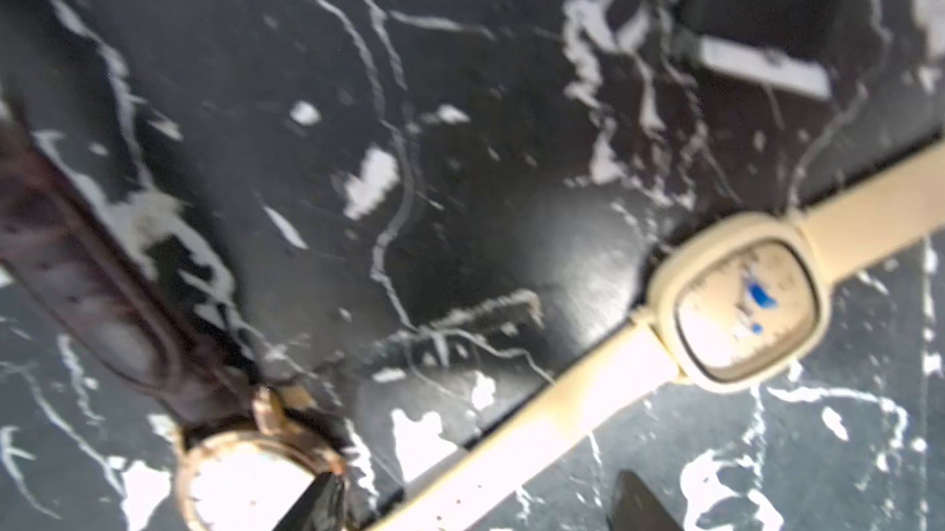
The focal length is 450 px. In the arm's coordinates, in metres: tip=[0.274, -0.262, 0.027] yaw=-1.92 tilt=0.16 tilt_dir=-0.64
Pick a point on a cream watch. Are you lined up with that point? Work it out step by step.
Cream watch: at (600, 387)
Going straight down, the gripper lands at: (480, 450)
Offset right in the picture ≈ 0.028 m
Offset up in the picture ≈ 0.017 m
Picture right, in the arm's axes = (cos(yaw), sin(yaw)) = (cos(-1.92), sin(-1.92)) = (-0.342, -0.940)
Picture up, in the arm's axes = (-sin(yaw), cos(yaw)) = (0.940, -0.342)
Move = offset right × picture right + offset up × picture up = 0.028 × (-0.342, -0.940) + 0.017 × (0.940, -0.342) = (0.006, -0.032) m
Goal = tip + move = (0.274, -0.262) + (0.006, -0.032) = (0.280, -0.294) m
Distance to move = √(0.006² + (-0.032)²) = 0.033 m
Lined up (within 0.02 m)? 0.033 ≥ 0.02, so no
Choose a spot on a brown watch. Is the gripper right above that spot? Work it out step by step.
Brown watch: at (127, 323)
Going straight down, the gripper lands at: (480, 450)
Offset right in the picture ≈ -0.072 m
Offset up in the picture ≈ 0.035 m
Picture right, in the arm's axes = (cos(yaw), sin(yaw)) = (cos(-1.92), sin(-1.92)) = (-0.342, -0.940)
Picture up, in the arm's axes = (-sin(yaw), cos(yaw)) = (0.940, -0.342)
Move = offset right × picture right + offset up × picture up = -0.072 × (-0.342, -0.940) + 0.035 × (0.940, -0.342) = (0.058, 0.056) m
Goal = tip + move = (0.274, -0.262) + (0.058, 0.056) = (0.332, -0.206) m
Distance to move = √(0.058² + 0.056²) = 0.081 m
Lined up (within 0.02 m)? 0.081 ≥ 0.02, so no
